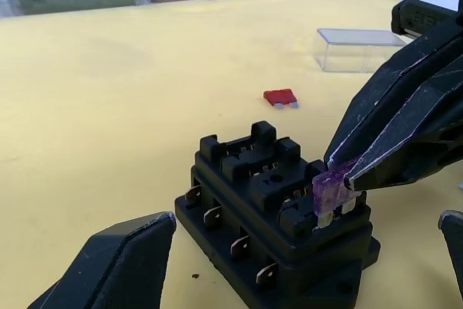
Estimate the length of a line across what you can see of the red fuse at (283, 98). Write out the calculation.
True span ~ 2.0 cm
Opposite edges: (265, 99), (295, 98)
Span in the image = sqrt((295 - 265)**2 + (99 - 98)**2) = 30 px
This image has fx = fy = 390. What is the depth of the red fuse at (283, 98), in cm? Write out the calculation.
Distance from the camera = focal length * true span / span in the image = 390 * 2.0 / 30 = 26.0 cm
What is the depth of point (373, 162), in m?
0.10
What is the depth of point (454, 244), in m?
0.09
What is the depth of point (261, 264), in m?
0.13
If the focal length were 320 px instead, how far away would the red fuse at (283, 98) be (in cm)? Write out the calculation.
Distance from the camera = focal length * true span / span in the image = 320 * 2.0 / 30 = 21.3 cm
